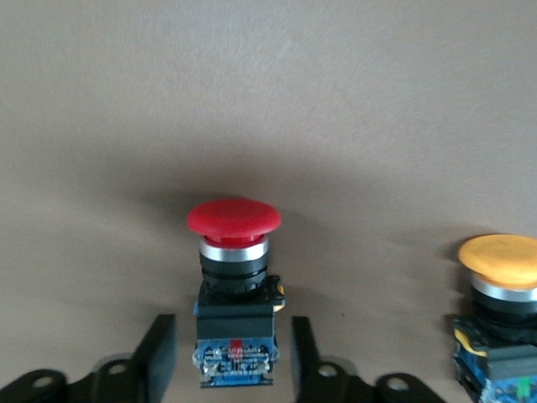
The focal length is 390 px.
What side-to-side motion aligns the claw with the yellow-capped button at (514, 261)? No need to be exact. Say it as you would aloud. right twelve centimetres
Work out how far the gripper fingertips are from the red-capped button at (232, 223). No need to be exact. Say it as you would aloud. five centimetres
Gripper vs the yellow-capped button at (514, 261) in the camera picture: move up or move down to point straight at it? up
